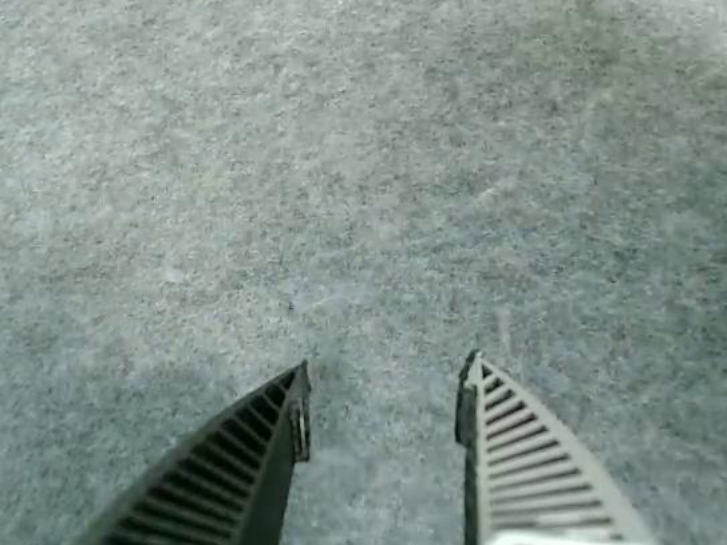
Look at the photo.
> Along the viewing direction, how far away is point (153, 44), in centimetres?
About 26.5 centimetres
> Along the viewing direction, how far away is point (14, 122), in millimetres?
About 251 millimetres
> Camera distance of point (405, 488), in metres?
About 0.161 metres
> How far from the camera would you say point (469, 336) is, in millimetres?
About 181 millimetres
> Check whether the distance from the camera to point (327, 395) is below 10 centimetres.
Nope
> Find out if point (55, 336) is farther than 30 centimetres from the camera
Nope
